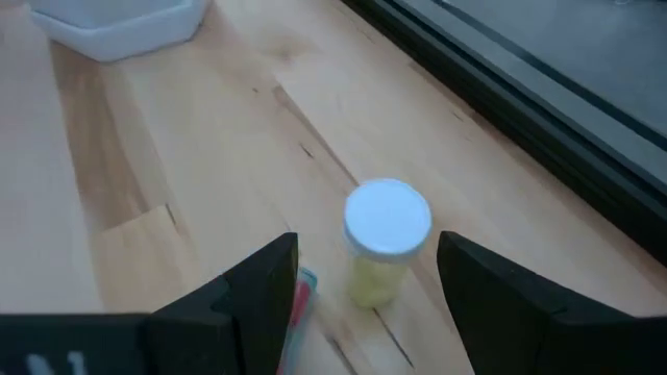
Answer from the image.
Prompt: Determine whether the bottle at 388,213 is narrower than 4 centimetres.
A. Yes
B. No
Response: A

Prompt: camera to the bottle at 388,213 distance pls
A. 9.9 centimetres
B. 5.5 centimetres
Response: A

